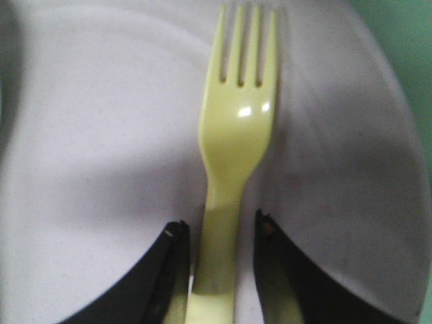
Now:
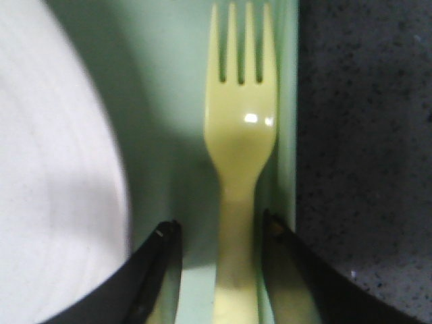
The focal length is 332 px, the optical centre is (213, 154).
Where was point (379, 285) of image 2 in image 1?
out of view
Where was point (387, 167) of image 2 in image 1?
out of view
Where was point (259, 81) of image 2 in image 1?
moved
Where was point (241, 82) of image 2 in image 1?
moved
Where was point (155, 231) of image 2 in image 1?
on the gripper
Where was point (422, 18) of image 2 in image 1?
out of view
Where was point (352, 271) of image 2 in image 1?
out of view
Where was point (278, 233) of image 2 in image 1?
on the gripper
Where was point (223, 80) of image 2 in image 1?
moved
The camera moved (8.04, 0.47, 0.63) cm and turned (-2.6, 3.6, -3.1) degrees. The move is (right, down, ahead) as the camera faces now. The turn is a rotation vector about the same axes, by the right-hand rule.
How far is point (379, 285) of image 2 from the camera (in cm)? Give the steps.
Same point in image 1: out of view, so can't triangulate
Depth ≈ 13.2 cm
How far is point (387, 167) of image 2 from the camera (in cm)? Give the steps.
Same point in image 1: out of view, so can't triangulate
Depth ≈ 12.0 cm
